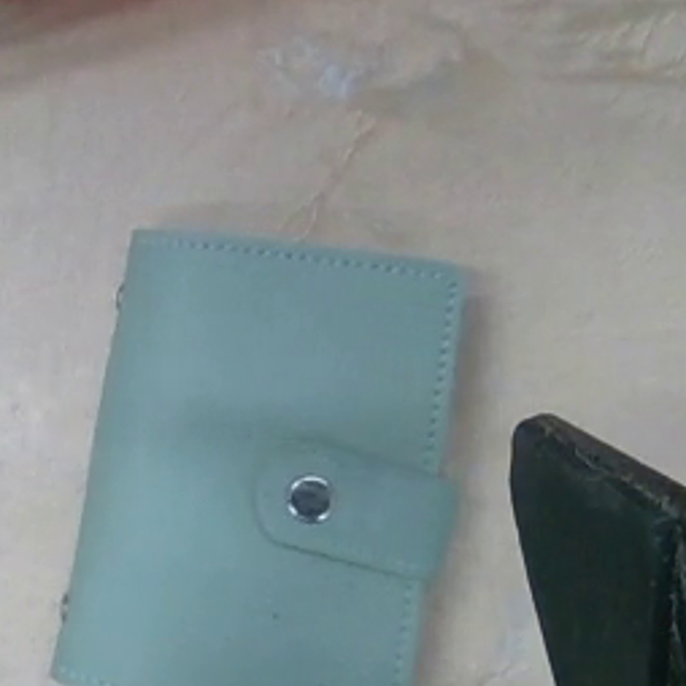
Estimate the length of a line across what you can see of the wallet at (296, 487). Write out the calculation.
Physical span ≈ 8.4 cm
Edges: (94, 450), (455, 516)
Span in the image = √((455 - 94)² + (516 - 450)²) = 367 px
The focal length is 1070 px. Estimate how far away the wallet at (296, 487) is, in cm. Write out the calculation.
Depth = focal length × physical span / span in the image = 1070 × 8.4 / 367 = 24.5 cm
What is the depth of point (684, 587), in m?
0.097
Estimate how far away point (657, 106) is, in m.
0.239
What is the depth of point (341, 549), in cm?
23.1
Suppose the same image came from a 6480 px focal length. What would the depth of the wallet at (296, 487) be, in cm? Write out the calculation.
Depth = focal length × physical span / span in the image = 6480 × 8.4 / 367 = 148.3 cm
